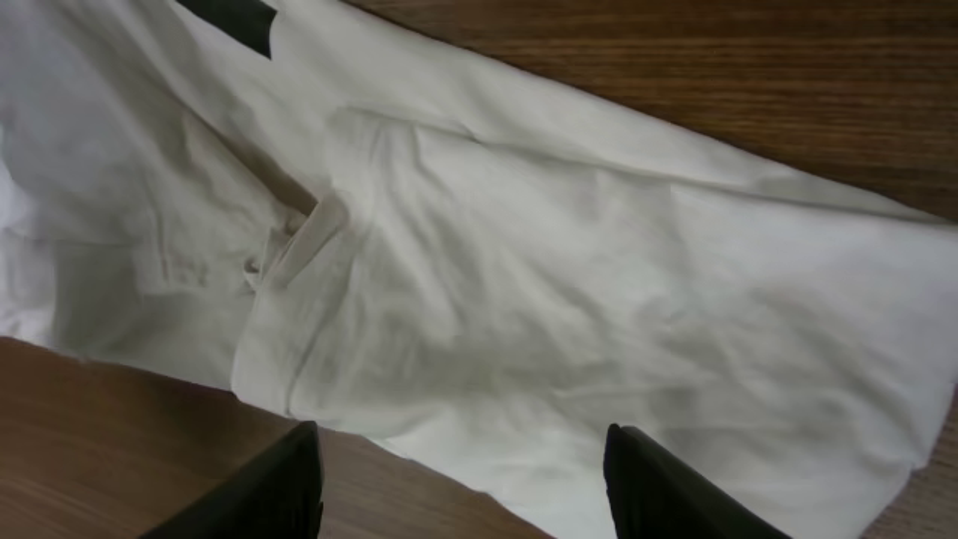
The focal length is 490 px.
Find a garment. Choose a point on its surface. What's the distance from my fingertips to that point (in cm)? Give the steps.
Where the fingertips would meet: pixel (473, 446), depth ≈ 9.5 cm
Garment: pixel (600, 285), depth ≈ 18.4 cm
Ahead = object depth - fingertip depth = 18.4 - 9.5 = 8.9 cm
Right of the fingertips ≈ 4.8 cm
Down from the fingertips ≈ -2.8 cm
Distance = sqrt(ahead^2 + right^2 + down^2) = sqrt(8.9^2 + 4.8^2 + (-2.8)^2) = 10.5 cm
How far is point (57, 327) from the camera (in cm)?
24.9
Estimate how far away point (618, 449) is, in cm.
8.8
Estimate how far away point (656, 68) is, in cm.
16.3
